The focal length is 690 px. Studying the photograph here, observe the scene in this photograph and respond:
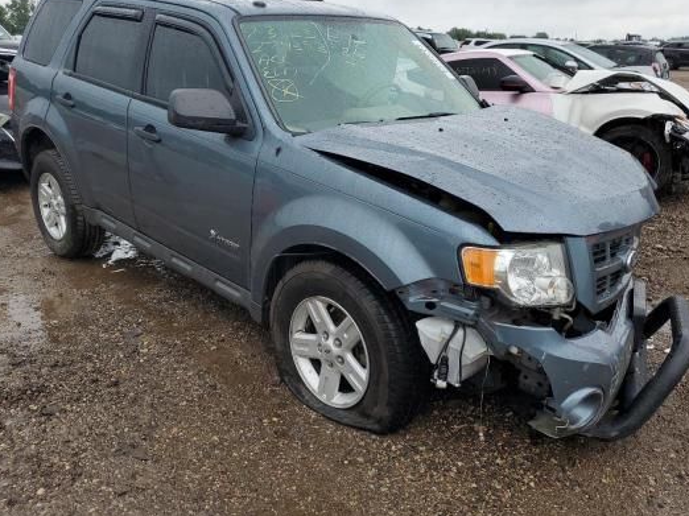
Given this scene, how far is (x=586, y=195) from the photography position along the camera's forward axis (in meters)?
2.76

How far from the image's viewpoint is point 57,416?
3242 millimetres

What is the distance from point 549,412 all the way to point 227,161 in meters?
1.87

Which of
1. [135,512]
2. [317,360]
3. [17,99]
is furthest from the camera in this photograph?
[17,99]

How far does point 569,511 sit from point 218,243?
205 cm

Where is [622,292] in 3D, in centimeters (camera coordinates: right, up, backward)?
(120, -15, -298)

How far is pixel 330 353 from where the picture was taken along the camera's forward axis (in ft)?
10.2

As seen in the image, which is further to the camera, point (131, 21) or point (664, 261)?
point (664, 261)

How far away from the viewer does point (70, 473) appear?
9.34 ft

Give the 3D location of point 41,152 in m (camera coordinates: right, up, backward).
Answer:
(-2.21, 0.77, -5.03)

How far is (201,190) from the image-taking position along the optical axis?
3570 mm

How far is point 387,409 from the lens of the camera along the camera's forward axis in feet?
9.67

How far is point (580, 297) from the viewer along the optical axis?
2.64 meters

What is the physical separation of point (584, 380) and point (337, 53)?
213 centimetres

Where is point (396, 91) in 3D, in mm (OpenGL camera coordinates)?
(284, 907, -3746)

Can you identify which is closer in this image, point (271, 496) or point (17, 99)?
point (271, 496)

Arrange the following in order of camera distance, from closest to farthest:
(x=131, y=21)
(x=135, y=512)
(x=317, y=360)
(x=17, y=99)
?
(x=135, y=512) < (x=317, y=360) < (x=131, y=21) < (x=17, y=99)

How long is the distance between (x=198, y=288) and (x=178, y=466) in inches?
79.9

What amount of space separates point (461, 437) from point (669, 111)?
5.34 meters

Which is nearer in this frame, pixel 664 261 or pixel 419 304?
pixel 419 304

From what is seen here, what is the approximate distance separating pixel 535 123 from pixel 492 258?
4.81 ft

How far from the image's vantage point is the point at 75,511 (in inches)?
104

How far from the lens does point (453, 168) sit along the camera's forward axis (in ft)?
9.18
